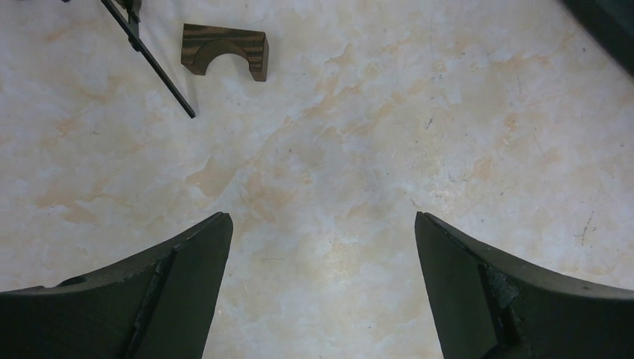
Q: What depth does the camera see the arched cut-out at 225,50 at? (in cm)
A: 25.7 centimeters.
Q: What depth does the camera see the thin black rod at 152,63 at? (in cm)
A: 22.7 centimeters.
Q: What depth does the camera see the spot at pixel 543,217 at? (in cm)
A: 28.4 centimeters.
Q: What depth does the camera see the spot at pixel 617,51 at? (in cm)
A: 27.1 centimeters.
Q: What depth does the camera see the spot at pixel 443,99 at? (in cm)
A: 27.6 centimeters.
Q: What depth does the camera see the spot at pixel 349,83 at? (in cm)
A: 27.1 centimeters.
